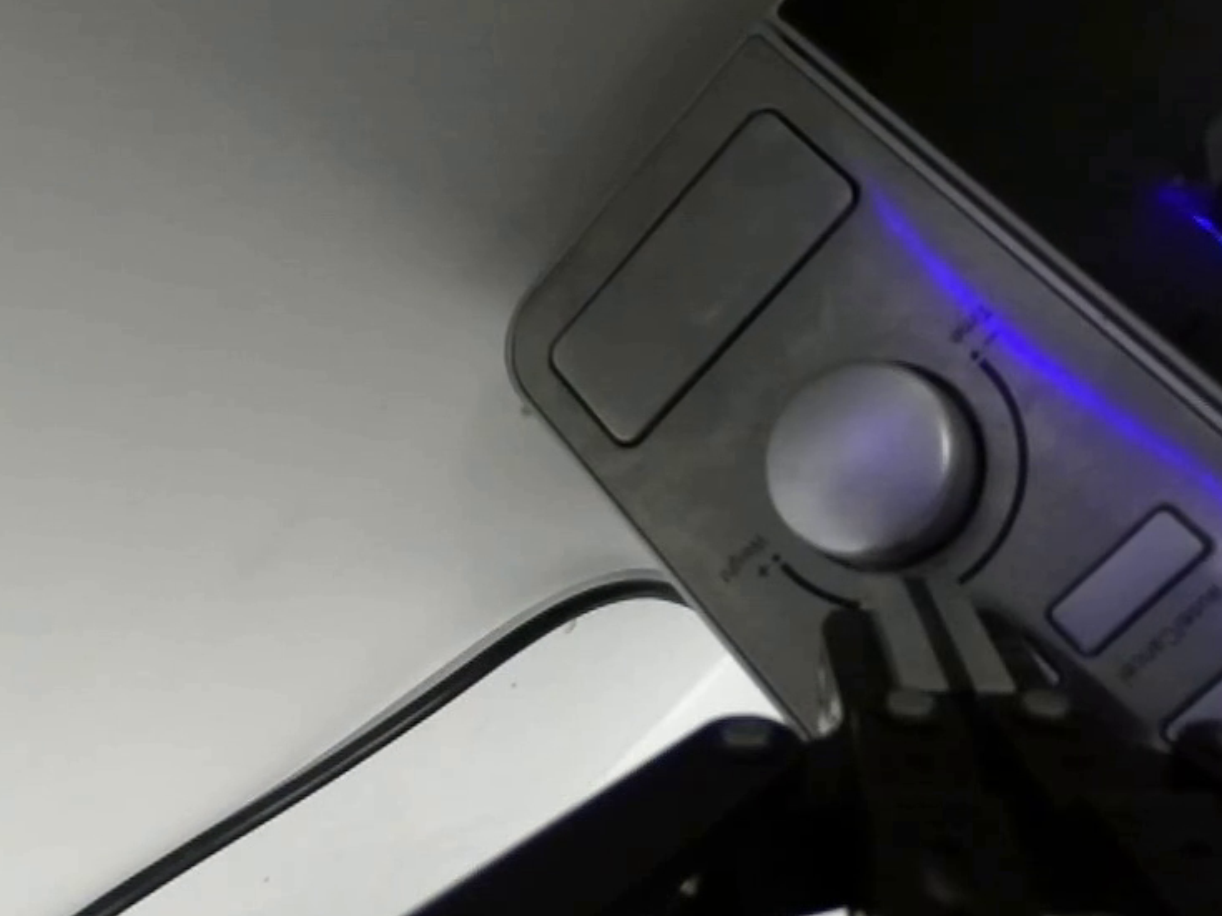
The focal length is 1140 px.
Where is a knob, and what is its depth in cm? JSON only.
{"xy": [872, 461], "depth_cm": 17.0}
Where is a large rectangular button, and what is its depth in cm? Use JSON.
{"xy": [707, 276], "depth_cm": 19.6}
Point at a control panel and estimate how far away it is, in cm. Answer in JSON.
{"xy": [823, 300], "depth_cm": 18.6}
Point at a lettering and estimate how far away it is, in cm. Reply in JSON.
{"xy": [1182, 624], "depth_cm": 15.7}
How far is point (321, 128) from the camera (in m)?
0.17
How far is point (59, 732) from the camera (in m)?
0.24
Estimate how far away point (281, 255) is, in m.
0.19
